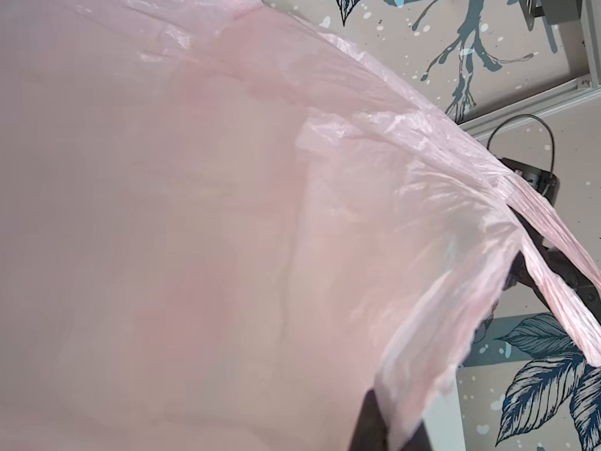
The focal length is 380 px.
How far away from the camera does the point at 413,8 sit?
2.024 feet

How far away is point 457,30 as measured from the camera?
25.84 inches

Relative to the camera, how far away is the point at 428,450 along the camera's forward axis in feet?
0.243

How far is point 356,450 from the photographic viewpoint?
77 mm

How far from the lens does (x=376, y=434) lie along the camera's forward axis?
0.080 metres

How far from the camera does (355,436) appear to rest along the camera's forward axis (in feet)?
0.265

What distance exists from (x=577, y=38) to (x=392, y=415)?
86.4 cm

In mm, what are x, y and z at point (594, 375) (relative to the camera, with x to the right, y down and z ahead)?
(554, 268, 655)

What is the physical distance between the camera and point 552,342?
714mm

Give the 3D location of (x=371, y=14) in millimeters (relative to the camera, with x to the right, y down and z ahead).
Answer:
(123, -343, 629)

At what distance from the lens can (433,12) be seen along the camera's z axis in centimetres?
62.2

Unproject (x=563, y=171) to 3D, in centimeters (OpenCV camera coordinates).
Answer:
(57.5, -10.8, 74.0)

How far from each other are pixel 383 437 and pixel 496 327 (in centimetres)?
84.7

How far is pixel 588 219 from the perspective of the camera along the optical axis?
0.692 m
